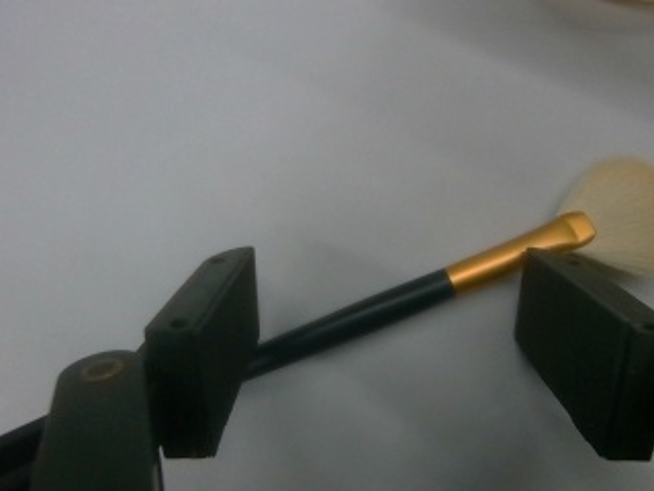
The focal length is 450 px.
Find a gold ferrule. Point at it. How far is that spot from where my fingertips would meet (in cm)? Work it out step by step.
Where the fingertips would meet: at (381, 271), depth ≈ 11.2 cm
Gold ferrule: at (565, 234), depth ≈ 9.9 cm
Forward = object depth - fingertip depth = 9.9 - 11.2 = -1.3 cm
Right of the fingertips ≈ 4.0 cm
Down from the fingertips ≈ -0.9 cm
Distance = √(forward² + right² + down²) = √((-1.3)² + 4.0² + (-0.9)²) = 4.3 cm
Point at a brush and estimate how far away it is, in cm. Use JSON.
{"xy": [616, 224], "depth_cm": 10.6}
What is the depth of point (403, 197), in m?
0.119
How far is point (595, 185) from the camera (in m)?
0.110
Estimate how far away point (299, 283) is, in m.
0.118
